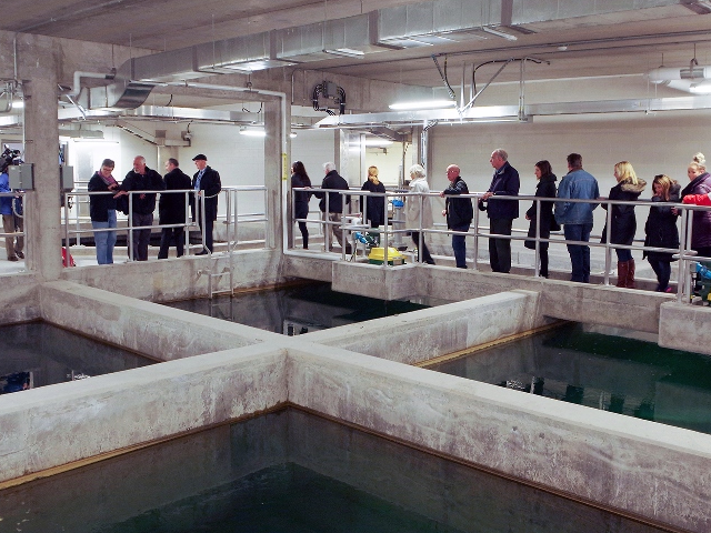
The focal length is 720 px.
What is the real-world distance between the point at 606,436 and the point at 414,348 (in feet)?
10.1

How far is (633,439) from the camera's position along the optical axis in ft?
13.7

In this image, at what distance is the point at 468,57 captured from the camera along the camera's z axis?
471 inches

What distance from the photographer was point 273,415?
608 centimetres

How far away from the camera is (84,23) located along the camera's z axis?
30.0 feet

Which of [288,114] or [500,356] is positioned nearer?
[500,356]

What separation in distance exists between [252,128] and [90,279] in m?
8.40

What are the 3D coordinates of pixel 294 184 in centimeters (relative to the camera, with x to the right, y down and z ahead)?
(-105, -143, 1257)

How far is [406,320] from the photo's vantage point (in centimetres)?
717

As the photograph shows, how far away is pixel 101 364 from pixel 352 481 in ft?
12.4

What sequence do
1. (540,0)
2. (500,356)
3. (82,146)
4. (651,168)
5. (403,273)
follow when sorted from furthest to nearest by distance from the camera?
(82,146) → (651,168) → (403,273) → (500,356) → (540,0)

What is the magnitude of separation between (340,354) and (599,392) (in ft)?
8.11

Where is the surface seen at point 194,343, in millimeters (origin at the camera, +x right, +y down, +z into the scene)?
(-1544, 739, 7058)

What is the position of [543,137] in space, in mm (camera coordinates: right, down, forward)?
(4059, -2789, 15348)

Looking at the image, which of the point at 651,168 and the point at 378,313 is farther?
the point at 651,168

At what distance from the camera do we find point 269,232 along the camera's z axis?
1251cm

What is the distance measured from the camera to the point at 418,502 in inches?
180

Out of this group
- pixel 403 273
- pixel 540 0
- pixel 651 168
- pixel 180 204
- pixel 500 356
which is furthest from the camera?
pixel 651 168

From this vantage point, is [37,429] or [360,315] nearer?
[37,429]

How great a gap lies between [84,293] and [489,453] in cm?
597

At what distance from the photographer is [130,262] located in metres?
10.7

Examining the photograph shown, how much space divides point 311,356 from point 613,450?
8.39 ft

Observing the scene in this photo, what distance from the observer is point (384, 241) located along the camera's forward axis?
9.70 metres
